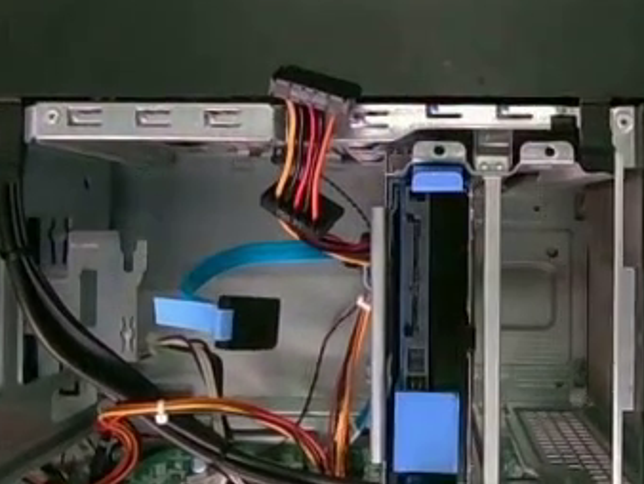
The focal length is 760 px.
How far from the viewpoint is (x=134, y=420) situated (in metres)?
0.413

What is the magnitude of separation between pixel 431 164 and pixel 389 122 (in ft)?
0.070

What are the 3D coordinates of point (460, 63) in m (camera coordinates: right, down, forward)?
(0.043, -0.055, 0.227)

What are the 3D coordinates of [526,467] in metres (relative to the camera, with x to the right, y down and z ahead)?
(0.080, 0.088, 0.290)

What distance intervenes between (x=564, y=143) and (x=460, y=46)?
4.7cm

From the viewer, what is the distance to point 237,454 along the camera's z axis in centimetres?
33.8

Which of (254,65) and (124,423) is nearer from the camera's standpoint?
(254,65)

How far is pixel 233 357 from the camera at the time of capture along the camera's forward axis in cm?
42.1

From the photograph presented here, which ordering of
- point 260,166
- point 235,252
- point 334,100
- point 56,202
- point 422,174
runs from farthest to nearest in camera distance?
point 260,166 → point 56,202 → point 235,252 → point 422,174 → point 334,100

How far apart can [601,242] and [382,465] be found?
0.153m

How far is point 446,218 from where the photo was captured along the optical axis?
0.248 metres

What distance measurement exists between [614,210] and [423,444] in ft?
0.321

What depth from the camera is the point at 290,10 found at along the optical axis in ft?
0.767

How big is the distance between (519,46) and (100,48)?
13.1 centimetres

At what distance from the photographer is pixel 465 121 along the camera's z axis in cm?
23.2

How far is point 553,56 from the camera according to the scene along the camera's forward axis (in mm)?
223

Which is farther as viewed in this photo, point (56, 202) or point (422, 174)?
point (56, 202)

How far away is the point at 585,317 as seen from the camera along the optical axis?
388mm

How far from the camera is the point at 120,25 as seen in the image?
0.792 feet

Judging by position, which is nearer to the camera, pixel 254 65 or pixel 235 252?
pixel 254 65

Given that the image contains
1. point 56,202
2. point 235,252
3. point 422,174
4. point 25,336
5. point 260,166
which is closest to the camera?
point 422,174

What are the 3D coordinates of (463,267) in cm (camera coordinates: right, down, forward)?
(4.7, 0.8, 24.7)

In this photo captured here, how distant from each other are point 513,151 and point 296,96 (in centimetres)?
7.6
